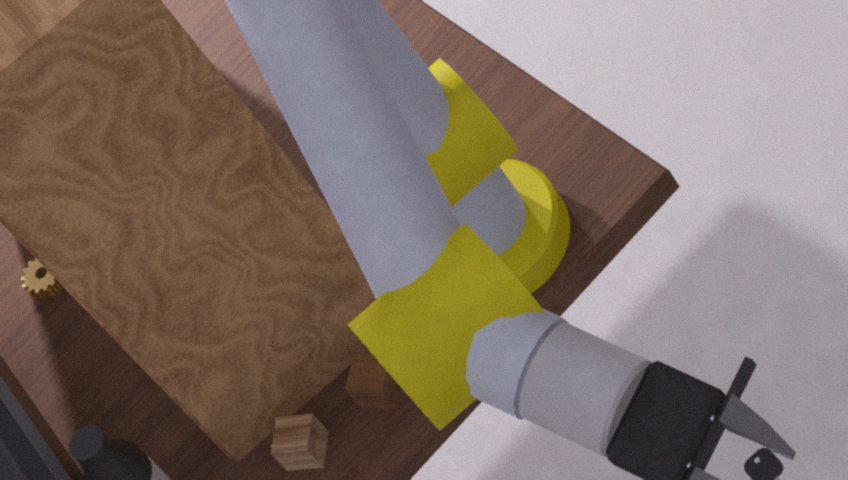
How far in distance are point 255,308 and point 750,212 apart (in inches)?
37.04

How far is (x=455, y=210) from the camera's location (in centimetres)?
257.8

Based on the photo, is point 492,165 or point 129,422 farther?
point 129,422

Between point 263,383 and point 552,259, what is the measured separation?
25.2 centimetres

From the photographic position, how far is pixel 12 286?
2.871m

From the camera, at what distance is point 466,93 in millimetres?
2526

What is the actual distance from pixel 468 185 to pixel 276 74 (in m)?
0.345

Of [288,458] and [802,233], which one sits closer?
[288,458]

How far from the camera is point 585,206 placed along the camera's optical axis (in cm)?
267.2

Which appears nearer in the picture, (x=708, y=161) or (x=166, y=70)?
(x=166, y=70)

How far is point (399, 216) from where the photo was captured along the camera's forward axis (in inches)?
86.11

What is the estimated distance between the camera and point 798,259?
10.959ft

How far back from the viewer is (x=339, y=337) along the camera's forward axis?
265.7cm

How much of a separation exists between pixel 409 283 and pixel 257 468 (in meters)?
0.532

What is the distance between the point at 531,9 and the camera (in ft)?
11.959

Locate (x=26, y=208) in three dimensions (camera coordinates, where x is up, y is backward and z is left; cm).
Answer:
(2.3, -238.0, 28.7)

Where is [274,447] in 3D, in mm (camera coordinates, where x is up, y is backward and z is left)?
(-166, -2631, 119)
